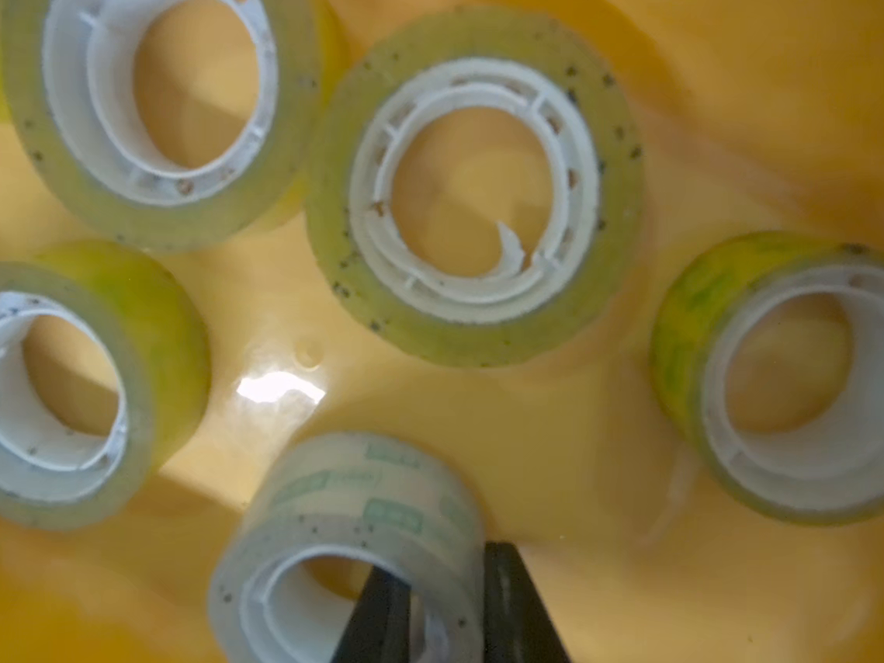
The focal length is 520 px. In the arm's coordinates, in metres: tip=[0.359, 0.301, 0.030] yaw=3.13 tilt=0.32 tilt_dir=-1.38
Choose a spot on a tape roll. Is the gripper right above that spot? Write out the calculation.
Tape roll: at (829, 471)
Going straight down, the gripper lands at: (443, 575)
Error right in the picture ≈ 0.060 m
Error up in the picture ≈ 0.025 m
Picture right, in the arm's axes = (cos(yaw), sin(yaw)) = (cos(3.13), sin(3.13)) = (-1.000, 0.012)
Picture up, in the arm's axes = (-sin(yaw), cos(yaw)) = (-0.012, -1.000)
Move = error right * picture right + error up * picture up = 0.060 * (-1.000, 0.012) + 0.025 * (-0.012, -1.000) = (-0.060, -0.024) m
Target = tip + move = (0.359, 0.301) + (-0.060, -0.024) = (0.299, 0.277) m
Distance to move = sqrt((-0.060)^2 + (-0.024)^2) = 0.065 m
Lined up (within 0.02 m)? 0.065 >= 0.02, so no
